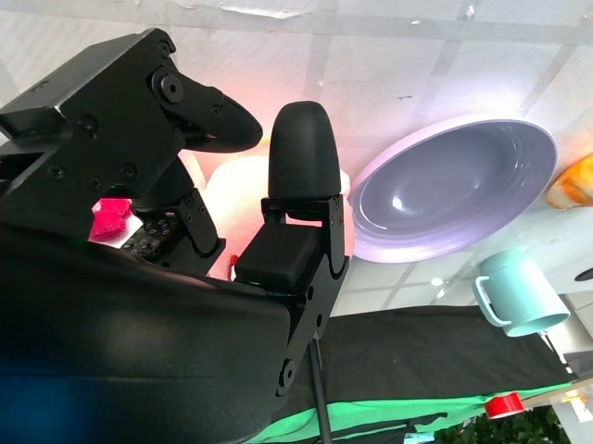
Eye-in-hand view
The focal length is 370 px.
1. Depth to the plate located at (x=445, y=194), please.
36.0 cm
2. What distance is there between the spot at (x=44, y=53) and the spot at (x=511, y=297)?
52.6 cm
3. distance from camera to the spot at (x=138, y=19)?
18.6 cm
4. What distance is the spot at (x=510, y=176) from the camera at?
33.1 cm
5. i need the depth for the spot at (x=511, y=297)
46.6 cm
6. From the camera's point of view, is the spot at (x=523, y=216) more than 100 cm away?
no
